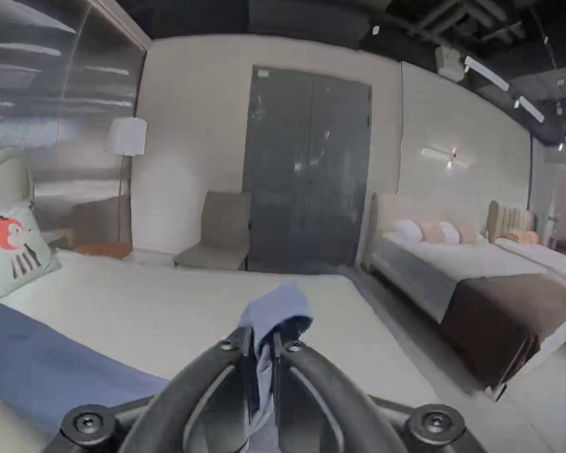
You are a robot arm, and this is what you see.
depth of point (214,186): 2.46 m
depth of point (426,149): 2.66 m
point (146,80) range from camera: 2.10 m
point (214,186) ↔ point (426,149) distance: 2.76 m
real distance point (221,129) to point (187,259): 1.60 m
